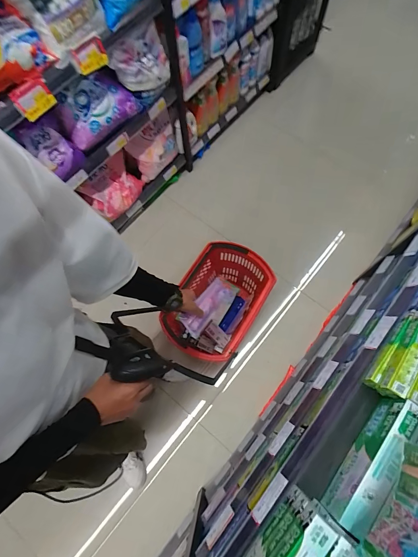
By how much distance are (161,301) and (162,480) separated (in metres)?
1.08

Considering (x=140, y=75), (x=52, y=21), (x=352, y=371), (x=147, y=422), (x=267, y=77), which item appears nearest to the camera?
(x=352, y=371)

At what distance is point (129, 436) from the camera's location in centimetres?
78.7

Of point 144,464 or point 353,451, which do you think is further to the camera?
point 144,464

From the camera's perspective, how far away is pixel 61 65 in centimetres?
91.9

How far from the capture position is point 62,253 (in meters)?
0.37

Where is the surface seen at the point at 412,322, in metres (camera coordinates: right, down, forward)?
(0.410, 0.090, 0.597)

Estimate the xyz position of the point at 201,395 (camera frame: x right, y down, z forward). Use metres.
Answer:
(-0.032, 0.522, 1.315)

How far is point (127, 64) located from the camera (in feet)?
3.52

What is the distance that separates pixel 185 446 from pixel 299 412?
760 mm

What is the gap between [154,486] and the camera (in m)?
1.31

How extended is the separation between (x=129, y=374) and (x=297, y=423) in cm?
48.8

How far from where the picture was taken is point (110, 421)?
0.52 meters

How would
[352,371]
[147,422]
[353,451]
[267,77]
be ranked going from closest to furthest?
[353,451], [352,371], [147,422], [267,77]

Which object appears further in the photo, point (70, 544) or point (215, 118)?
point (215, 118)

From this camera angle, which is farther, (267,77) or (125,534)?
(267,77)

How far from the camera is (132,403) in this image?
21.11 inches

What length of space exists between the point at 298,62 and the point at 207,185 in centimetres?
117.8

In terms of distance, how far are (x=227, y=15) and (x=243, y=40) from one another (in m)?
0.14

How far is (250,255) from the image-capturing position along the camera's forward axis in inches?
47.46

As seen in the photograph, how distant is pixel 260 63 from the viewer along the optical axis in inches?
68.44

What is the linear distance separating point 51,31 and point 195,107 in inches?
30.48

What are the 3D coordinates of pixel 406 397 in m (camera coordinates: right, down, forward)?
(0.353, 0.214, 0.523)
